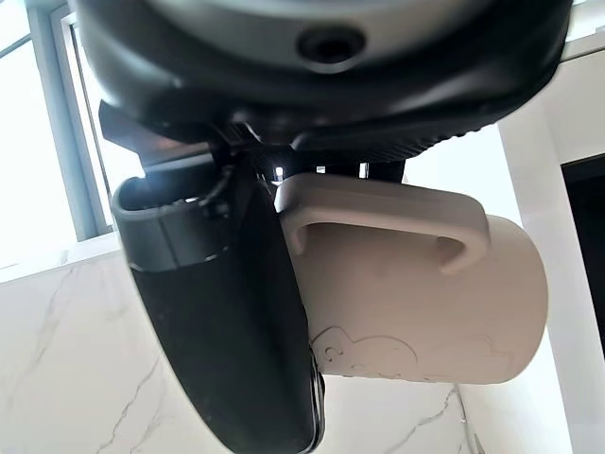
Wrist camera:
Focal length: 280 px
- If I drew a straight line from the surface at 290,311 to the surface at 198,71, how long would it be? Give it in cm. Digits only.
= 5.8
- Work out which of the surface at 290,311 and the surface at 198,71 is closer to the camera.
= surface at 198,71
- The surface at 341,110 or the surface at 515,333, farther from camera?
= surface at 515,333
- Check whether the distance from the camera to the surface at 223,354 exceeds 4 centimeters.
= yes
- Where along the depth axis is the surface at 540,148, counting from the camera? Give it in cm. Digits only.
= 25.6
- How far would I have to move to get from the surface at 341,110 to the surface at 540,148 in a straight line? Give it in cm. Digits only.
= 29.4
